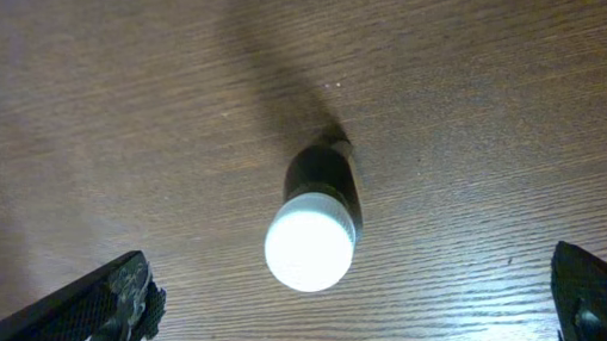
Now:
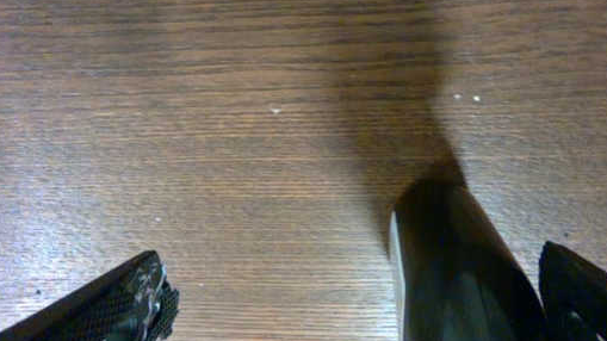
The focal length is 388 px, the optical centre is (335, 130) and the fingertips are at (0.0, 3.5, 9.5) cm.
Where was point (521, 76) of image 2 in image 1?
[361, 66]
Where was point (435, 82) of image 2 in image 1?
[312, 80]
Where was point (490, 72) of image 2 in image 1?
[342, 67]
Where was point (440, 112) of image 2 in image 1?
[320, 97]
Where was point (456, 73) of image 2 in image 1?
[323, 72]
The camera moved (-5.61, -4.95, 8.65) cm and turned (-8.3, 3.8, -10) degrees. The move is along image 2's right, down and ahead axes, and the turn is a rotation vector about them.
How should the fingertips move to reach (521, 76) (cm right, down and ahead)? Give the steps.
Match in image 1: (361, 66)
Lens distortion: small
With the camera's turn undone = (361, 66) rotated by (8.3, -3.8, 10) degrees = (352, 10)
Shift in x = 352 - 521 = -169 px
Pixels from centre = 352 - 335 = 17 px
Depth = (focal length * move right - pixels from centre * move ahead) / shift = (388 * (-5.61) - 17 * 8.65) / (-169) = (-2176.68 - 147.05) / (-169) = -2323.73 / (-169) = 13.7 cm
Right of the camera = (x - centre x) * depth / focal length = (521 - 335) * 13.7 / 388 = 6.6 cm
Down from the camera = (y - centre y) * depth / focal length = (76 - 130) * 13.7 / 388 = -1.9 cm
From the fingertips = (right, down, depth) - fingertips = (6.6, -1.9, 13.7) - (0.0, 3.5, 9.5) = (6.6, -5.4, 4.2) cm
Between the fingers? no
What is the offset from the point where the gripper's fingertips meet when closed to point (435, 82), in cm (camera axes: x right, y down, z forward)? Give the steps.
Match in image 1: (312, 80)
Lens distortion: small
With the camera's turn undone = (312, 80) rotated by (8.3, -3.8, 10) degrees = (299, 15)
Shift in x = 299 - 435 = -136 px
Pixels from centre = 299 - 335 = -36 px
Depth = (focal length * move right - pixels from centre * move ahead) / shift = (388 * (-5.61) - (-36) * 8.65) / (-136) = (-2176.68 - (-311.4)) / (-136) = -1865.28 / (-136) = 13.7 cm
Right of the camera = (x - centre x) * depth / focal length = (435 - 335) * 13.7 / 388 = 3.5 cm
Down from the camera = (y - centre y) * depth / focal length = (82 - 130) * 13.7 / 388 = -1.7 cm
From the fingertips = (right, down, depth) - fingertips = (3.5, -1.7, 13.7) - (0.0, 3.5, 9.5) = (3.5, -5.2, 4.2) cm
Between the fingers? no
